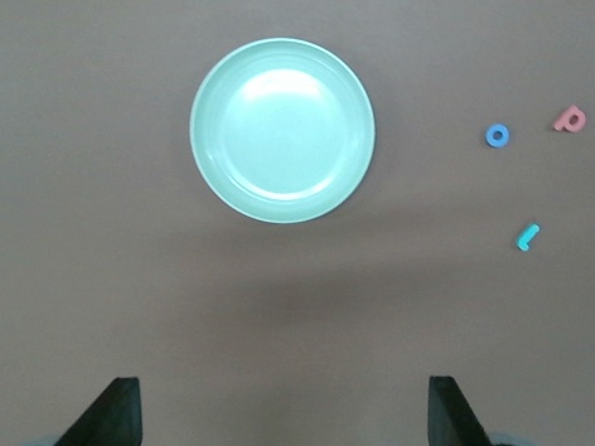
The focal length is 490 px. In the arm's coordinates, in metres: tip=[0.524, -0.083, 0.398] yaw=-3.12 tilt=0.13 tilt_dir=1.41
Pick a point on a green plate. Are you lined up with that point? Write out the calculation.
Green plate: pixel (284, 129)
Where the gripper would land: (315, 180)
Error right in the image ≈ -0.033 m
Error up in the image ≈ 0.058 m
Image right, in the arm's axes = (cos(yaw), sin(yaw)) = (cos(-3.12), sin(-3.12)) = (-1.000, -0.022)
Image up, in the arm's axes = (-sin(yaw), cos(yaw)) = (0.022, -1.000)
Move = error right × image right + error up × image up = -0.033 × (-1.000, -0.022) + 0.058 × (0.022, -1.000) = (0.034, -0.057) m
New position = tip + move = (0.524, -0.083) + (0.034, -0.057) = (0.558, -0.140) m
Length of the move = √(0.034² + (-0.057)²) = 0.066 m
Lined up (within 0.02 m)? 0.066 ≥ 0.02, so no
